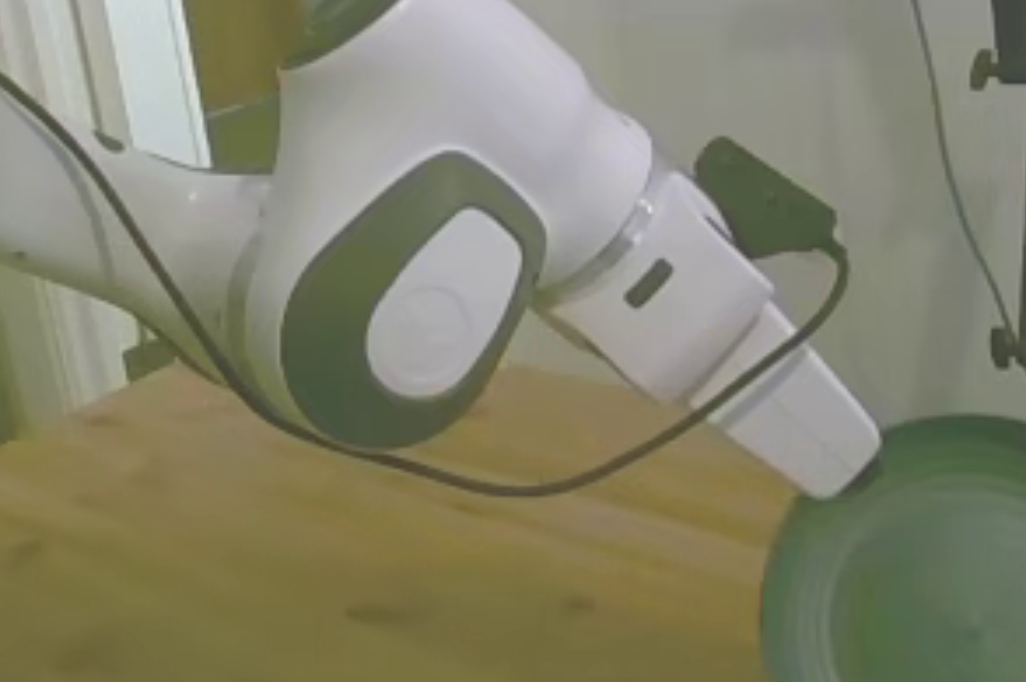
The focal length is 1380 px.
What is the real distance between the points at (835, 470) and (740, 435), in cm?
4.3
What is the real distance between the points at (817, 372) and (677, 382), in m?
0.053
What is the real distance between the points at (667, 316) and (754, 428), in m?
0.053
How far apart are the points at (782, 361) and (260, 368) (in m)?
0.191
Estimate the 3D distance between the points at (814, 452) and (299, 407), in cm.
19.5
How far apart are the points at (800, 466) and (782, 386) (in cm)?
3.5
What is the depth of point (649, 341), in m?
0.514
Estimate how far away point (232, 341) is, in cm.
50.9
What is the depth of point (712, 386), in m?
0.516
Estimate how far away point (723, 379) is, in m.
0.515
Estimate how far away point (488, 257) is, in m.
0.485
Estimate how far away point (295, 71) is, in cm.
49.8
